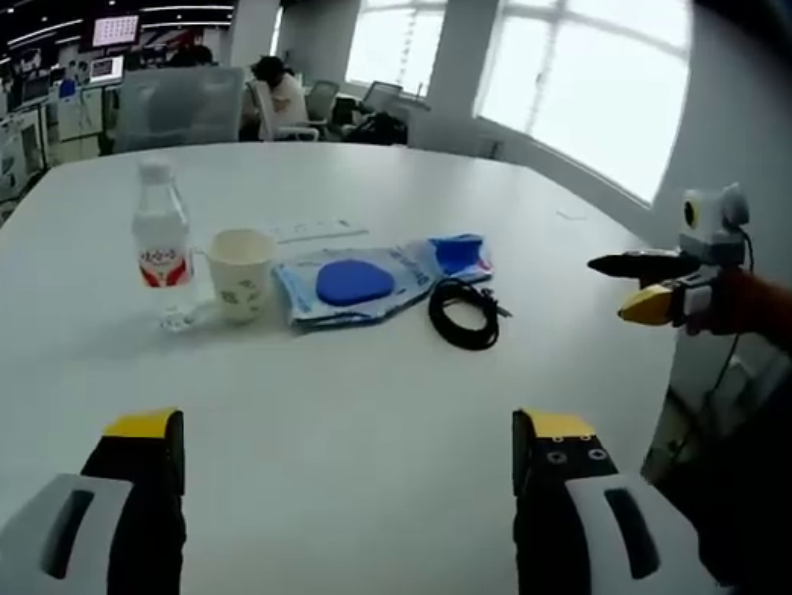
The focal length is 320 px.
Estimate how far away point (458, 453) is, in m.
0.249
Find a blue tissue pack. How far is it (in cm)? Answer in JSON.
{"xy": [380, 280], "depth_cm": 42.5}
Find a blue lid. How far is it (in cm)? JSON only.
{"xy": [349, 281], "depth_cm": 40.8}
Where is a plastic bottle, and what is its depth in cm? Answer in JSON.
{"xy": [160, 223], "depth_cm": 24.2}
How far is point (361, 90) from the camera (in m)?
3.868
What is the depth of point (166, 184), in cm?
24.0
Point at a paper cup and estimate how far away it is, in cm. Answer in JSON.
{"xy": [245, 280], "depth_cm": 30.7}
